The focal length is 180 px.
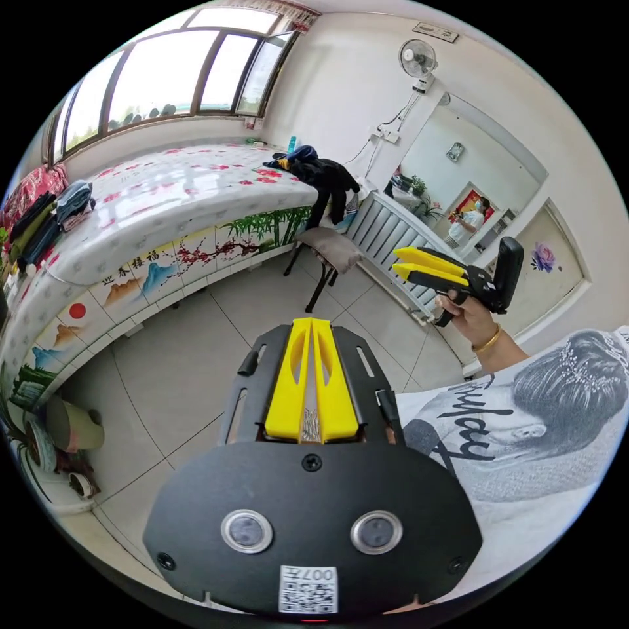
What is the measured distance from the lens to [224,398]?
98.0 centimetres

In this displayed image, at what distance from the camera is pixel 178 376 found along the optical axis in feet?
3.062

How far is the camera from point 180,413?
2.728ft

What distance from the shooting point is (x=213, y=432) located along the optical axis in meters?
0.857

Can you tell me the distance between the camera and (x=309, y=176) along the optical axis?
40.27 inches

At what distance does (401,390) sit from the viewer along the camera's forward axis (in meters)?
1.369
